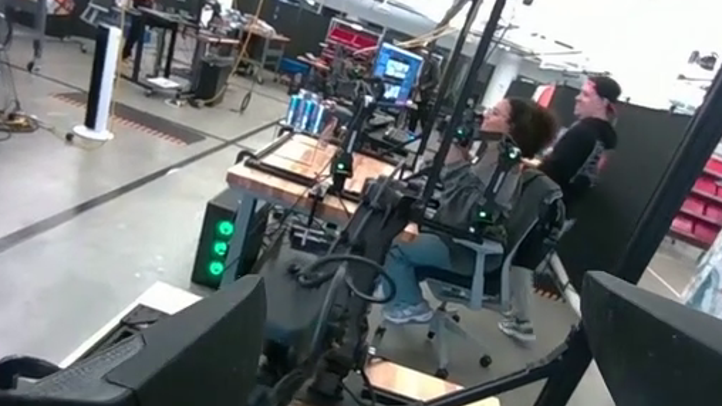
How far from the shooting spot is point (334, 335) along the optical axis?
45.0 centimetres

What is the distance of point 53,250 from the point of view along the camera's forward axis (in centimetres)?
242.6

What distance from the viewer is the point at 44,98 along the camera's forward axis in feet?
14.506

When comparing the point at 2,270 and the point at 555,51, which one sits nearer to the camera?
the point at 2,270

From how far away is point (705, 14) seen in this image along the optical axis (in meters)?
4.146

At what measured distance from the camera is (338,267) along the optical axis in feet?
1.595

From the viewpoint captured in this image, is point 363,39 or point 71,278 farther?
point 363,39

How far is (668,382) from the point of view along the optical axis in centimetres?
7.4

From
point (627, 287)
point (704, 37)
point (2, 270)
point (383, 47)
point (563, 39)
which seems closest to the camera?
point (627, 287)

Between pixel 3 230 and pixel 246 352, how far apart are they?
2.991 meters

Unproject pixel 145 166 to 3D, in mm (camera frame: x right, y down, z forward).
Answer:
(-1736, -290, 3794)

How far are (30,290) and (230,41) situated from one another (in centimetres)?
393.4

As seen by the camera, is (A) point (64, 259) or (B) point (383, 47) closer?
(A) point (64, 259)

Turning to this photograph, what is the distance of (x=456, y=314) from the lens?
9.574 ft

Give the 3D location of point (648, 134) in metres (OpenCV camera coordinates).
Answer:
(2.319, -0.555, 3.610)

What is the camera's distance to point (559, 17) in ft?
15.970

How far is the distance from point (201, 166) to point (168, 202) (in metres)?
0.907

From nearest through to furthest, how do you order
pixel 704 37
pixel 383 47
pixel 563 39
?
pixel 383 47
pixel 704 37
pixel 563 39

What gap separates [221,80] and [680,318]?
601.3 cm

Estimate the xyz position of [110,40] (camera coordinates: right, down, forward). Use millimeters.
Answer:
(-1966, -1276, 3715)

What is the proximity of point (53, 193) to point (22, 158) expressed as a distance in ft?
1.843

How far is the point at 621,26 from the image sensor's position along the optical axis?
462.5cm

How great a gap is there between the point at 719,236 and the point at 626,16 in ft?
9.615
